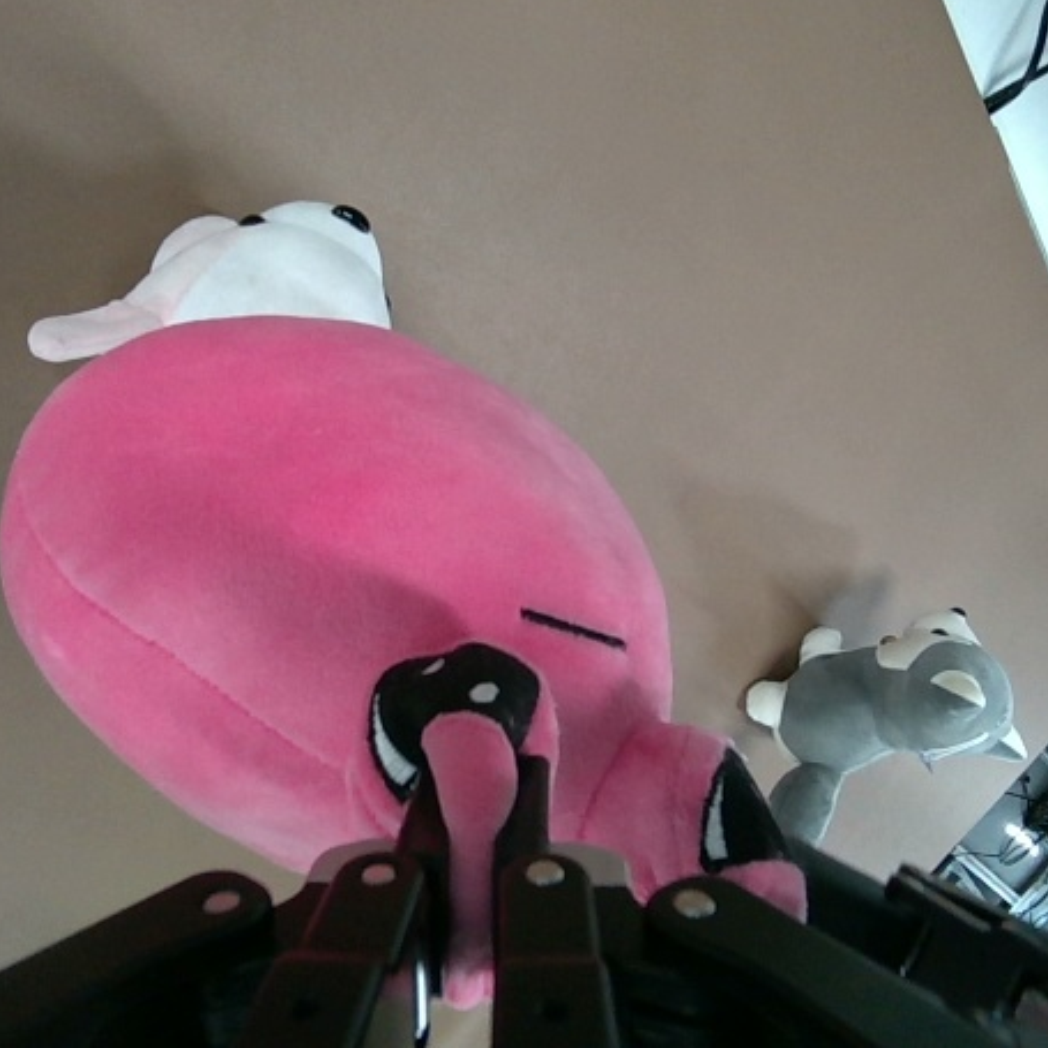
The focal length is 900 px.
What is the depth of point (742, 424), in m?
0.663
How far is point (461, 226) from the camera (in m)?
0.507
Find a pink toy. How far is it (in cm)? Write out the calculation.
Pixel: (314, 570)
Edges: (58, 390), (723, 874)
Size in the image = √((723 − 58)² + (874 − 390)²) = 822 px
Real size ≈ 18.7 cm
Distance from the camera = focal length × real size ÷ size in the image = 900 × 18.7 ÷ 822 = 20.5 cm
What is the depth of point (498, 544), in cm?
20.4
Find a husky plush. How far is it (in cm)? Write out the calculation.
Pixel: (924, 692)
Edges: (781, 749), (995, 663)
Size in the image = √((995 − 781)² + (749 − 663)²) = 231 px
Real size ≈ 19.0 cm
Distance from the camera = focal length × real size ÷ size in the image = 900 × 19.0 ÷ 231 = 74.0 cm
